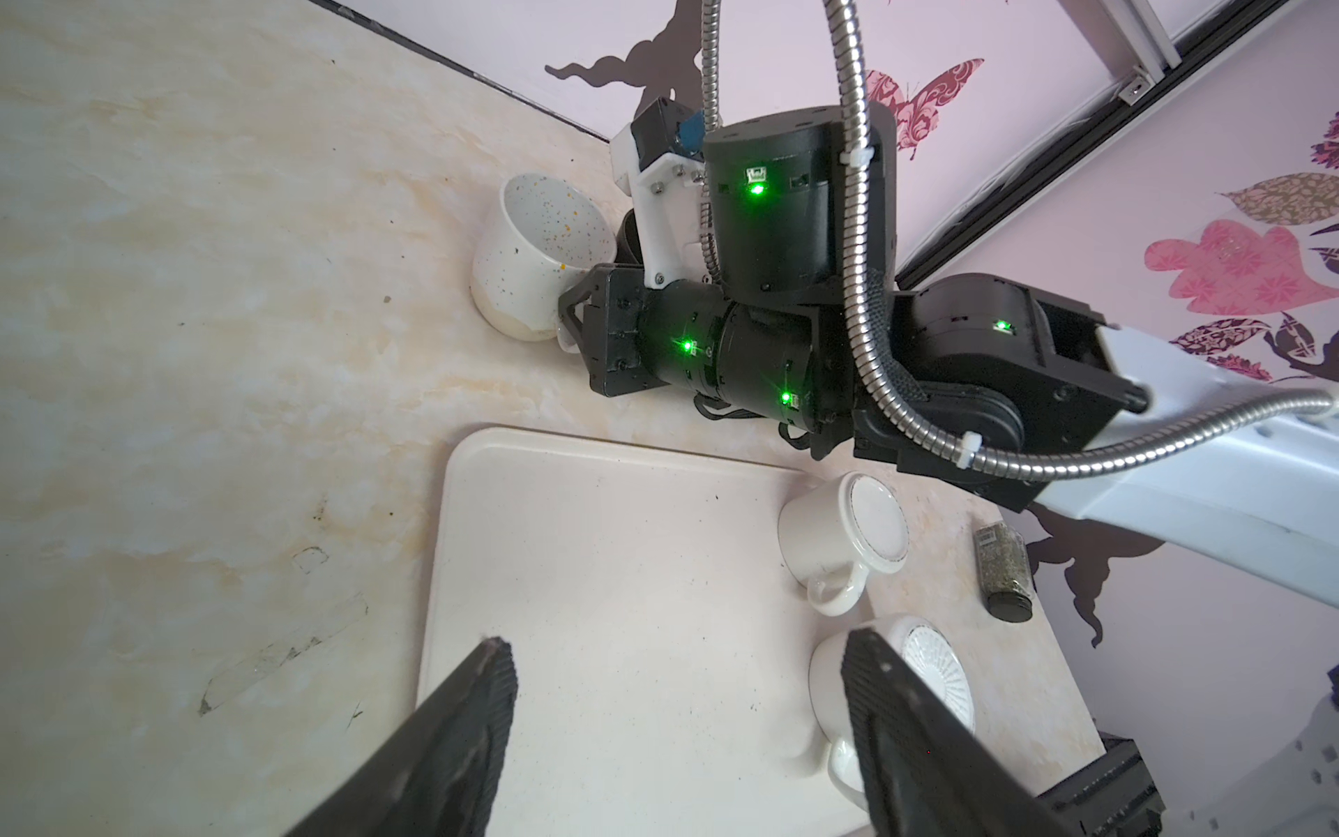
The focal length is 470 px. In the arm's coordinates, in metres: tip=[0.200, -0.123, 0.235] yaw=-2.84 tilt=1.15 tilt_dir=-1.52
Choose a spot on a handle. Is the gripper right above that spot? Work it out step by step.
Handle: pixel (834, 594)
Going straight down, the gripper lands at: (465, 725)
Offset right in the image ≈ 0.251 m
Offset up in the image ≈ 0.084 m
Image right, in the arm's axes = (cos(yaw), sin(yaw)) = (cos(-2.84), sin(-2.84)) = (-0.955, -0.297)
Image up, in the arm's axes = (-sin(yaw), cos(yaw)) = (0.297, -0.955)
Move = offset right × image right + offset up × image up = 0.251 × (-0.955, -0.297) + 0.084 × (0.297, -0.955) = (-0.215, -0.155) m
Target = tip + move = (0.200, -0.123) + (-0.215, -0.155) = (-0.015, -0.278) m
Length of the move = √((-0.215)² + (-0.155)²) = 0.265 m
Lined up (within 0.02 m)? 0.265 ≥ 0.02, so no
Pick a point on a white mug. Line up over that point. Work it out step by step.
White mug: pixel (839, 527)
Going straight down, the gripper lands at: (465, 725)
Offset right in the image ≈ 0.244 m
Offset up in the image ≈ 0.126 m
Image right, in the arm's axes = (cos(yaw), sin(yaw)) = (cos(-2.84), sin(-2.84)) = (-0.955, -0.297)
Image up, in the arm's axes = (-sin(yaw), cos(yaw)) = (0.297, -0.955)
Move = offset right × image right + offset up × image up = 0.244 × (-0.955, -0.297) + 0.126 × (0.297, -0.955) = (-0.196, -0.193) m
Target = tip + move = (0.200, -0.123) + (-0.196, -0.193) = (0.004, -0.316) m
Length of the move = √((-0.196)² + (-0.193)²) = 0.275 m
Lined up before the move (within 0.02 m)? 0.275 ≥ 0.02, so no
